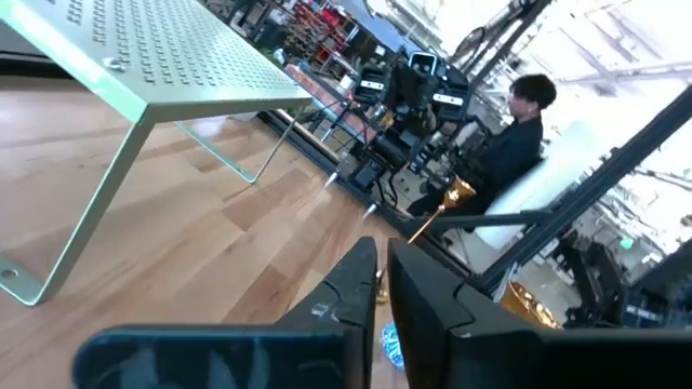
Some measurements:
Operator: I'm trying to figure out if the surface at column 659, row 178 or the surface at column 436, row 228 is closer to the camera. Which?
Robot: The surface at column 436, row 228
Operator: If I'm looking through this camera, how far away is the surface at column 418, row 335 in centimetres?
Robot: 7.3 cm
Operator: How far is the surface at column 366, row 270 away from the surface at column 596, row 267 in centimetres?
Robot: 99.4 cm
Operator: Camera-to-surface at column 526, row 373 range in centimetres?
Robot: 3.7 cm
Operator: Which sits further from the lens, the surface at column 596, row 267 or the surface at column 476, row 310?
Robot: The surface at column 596, row 267
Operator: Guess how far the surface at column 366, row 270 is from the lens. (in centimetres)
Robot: 8.0 cm
